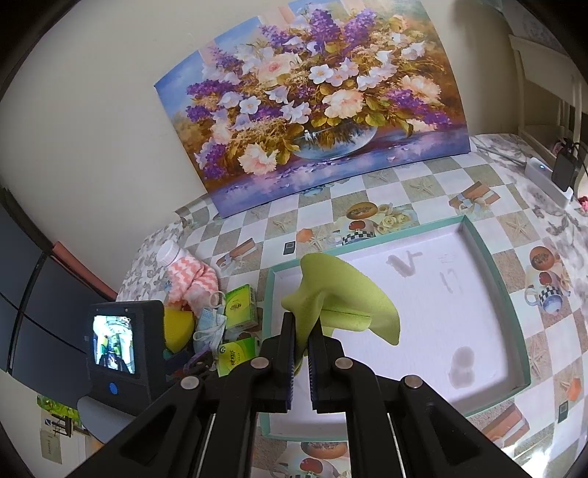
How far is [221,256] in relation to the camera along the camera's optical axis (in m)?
0.45

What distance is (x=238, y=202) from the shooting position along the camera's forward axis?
494mm

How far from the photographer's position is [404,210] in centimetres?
32.0

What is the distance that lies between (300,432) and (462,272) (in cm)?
27.2

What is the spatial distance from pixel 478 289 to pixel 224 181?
507 millimetres

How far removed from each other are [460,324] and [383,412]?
0.22 meters

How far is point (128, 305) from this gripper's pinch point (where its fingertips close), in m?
0.13

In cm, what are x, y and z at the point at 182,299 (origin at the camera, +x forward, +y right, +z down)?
(32.3, -18.6, 6.4)

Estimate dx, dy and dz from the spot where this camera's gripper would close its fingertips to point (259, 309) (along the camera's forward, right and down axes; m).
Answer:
(0.202, -0.060, 0.039)

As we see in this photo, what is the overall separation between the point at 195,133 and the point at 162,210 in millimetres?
372

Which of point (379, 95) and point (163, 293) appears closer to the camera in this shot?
point (379, 95)

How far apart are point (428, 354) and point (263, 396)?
0.688ft

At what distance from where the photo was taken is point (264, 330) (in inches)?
10.65

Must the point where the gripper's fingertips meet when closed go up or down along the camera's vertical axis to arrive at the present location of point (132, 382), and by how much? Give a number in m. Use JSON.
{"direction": "down", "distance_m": 0.051}

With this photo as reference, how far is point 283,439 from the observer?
179 mm

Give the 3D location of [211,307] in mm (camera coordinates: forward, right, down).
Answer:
(341, -140, 79)

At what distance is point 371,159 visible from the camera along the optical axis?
1.272 ft

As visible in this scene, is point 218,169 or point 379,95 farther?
point 218,169

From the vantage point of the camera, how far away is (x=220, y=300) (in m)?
0.35

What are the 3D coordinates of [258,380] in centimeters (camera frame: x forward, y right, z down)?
(6.9, -1.4, 4.2)

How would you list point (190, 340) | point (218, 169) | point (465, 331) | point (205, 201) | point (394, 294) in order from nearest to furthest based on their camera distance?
1. point (465, 331)
2. point (394, 294)
3. point (190, 340)
4. point (218, 169)
5. point (205, 201)

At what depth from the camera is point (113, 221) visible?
71.5 cm

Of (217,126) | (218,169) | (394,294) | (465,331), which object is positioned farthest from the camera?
(218,169)

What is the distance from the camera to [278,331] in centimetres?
27.7

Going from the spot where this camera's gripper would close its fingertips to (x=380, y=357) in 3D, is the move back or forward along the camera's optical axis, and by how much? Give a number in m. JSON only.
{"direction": "forward", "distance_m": 0.090}

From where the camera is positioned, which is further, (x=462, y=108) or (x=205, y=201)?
(x=205, y=201)

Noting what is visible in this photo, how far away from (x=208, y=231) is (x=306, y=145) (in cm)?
31.6
